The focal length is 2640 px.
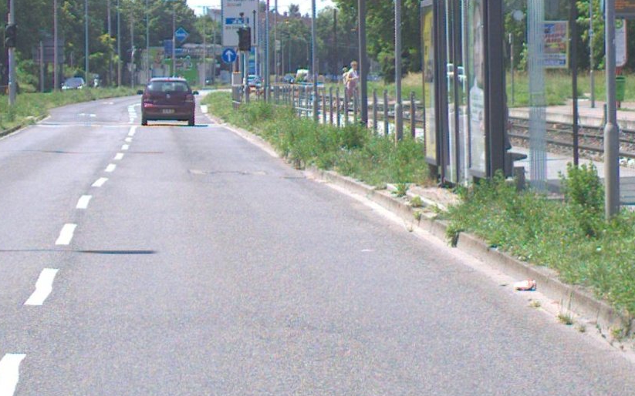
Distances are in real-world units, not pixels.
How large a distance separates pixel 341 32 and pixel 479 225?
31421 millimetres

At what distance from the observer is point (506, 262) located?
2052 cm

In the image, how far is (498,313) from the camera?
16553 millimetres

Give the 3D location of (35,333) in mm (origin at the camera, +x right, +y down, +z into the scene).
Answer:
(-1591, 765, 14919)

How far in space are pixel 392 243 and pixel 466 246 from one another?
69 centimetres

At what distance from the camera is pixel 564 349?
14.4 metres

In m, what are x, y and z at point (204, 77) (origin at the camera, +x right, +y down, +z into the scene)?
(-3.39, -3.58, 78.74)

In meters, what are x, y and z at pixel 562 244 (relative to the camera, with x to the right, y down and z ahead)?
(1.81, 0.34, 19.67)

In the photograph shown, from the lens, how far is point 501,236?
2178 cm

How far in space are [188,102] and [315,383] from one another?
66.0m

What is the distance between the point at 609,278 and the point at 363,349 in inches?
119

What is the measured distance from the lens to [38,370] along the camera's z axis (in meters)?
13.2

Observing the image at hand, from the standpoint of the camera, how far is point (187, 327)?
1563cm

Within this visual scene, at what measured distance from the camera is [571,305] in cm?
1697

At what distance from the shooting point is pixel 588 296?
55.6 feet

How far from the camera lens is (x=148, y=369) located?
13356 mm

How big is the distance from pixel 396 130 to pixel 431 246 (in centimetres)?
2062
